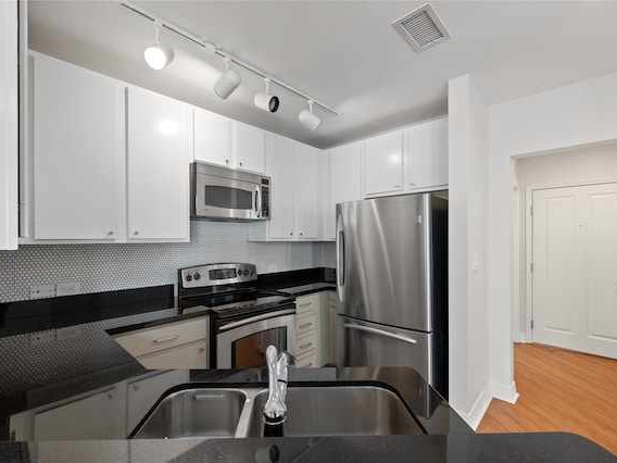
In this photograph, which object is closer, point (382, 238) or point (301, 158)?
point (382, 238)

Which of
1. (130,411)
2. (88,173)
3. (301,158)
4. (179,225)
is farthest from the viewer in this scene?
(301,158)

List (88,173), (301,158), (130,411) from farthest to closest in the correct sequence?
(301,158) > (88,173) > (130,411)

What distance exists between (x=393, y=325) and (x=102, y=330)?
6.34 feet

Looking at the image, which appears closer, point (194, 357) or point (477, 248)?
point (194, 357)

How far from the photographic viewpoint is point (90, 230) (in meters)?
1.77

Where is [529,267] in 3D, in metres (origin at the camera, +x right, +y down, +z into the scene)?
(2.91, 0.48, 4.07)

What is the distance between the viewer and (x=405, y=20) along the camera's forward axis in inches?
63.7

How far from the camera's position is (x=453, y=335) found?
222 cm

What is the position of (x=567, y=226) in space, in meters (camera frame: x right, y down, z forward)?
(3.20, -0.06, 3.82)

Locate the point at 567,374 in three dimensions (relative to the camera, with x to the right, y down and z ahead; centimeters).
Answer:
(264, 146, 316)

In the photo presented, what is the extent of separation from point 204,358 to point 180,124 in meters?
1.67

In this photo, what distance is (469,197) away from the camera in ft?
7.25

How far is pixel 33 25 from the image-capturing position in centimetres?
156

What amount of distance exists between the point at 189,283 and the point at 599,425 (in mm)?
3297

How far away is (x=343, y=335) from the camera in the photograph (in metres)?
2.69

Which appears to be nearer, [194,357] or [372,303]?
[194,357]

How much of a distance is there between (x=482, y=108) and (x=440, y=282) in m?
1.51

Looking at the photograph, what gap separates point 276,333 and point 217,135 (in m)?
1.66

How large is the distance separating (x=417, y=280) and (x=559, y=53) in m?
1.73

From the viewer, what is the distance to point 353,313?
2.61m

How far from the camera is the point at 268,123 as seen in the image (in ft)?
10.0

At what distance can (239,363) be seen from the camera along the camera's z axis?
215cm
